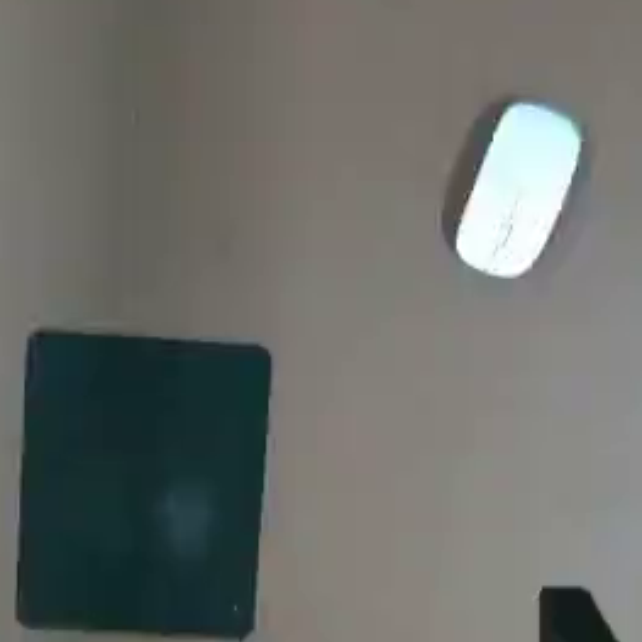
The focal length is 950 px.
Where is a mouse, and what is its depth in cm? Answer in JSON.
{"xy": [518, 186], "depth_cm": 60.6}
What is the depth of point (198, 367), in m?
0.634
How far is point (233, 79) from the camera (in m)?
0.618
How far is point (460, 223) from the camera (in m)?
0.628
